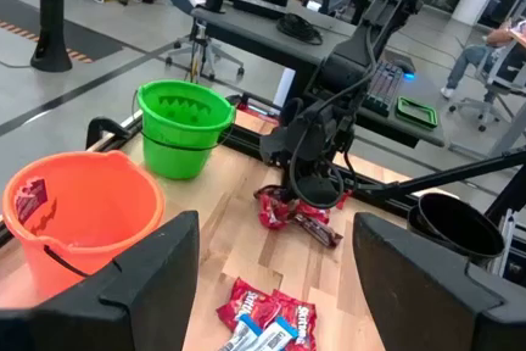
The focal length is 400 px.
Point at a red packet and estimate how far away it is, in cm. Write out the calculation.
Position in the image: (251, 302)
Edges: (230, 300), (267, 324)
Apparent span = √((267 − 230)² + (324 − 300)²) = 44 px
Actual span ≈ 5.7 cm
Depth = focal length × actual span / apparent span = 400 × 5.7 / 44 = 51.8 cm
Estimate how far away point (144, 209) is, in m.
0.493
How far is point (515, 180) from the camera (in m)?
0.727
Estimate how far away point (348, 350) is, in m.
0.526
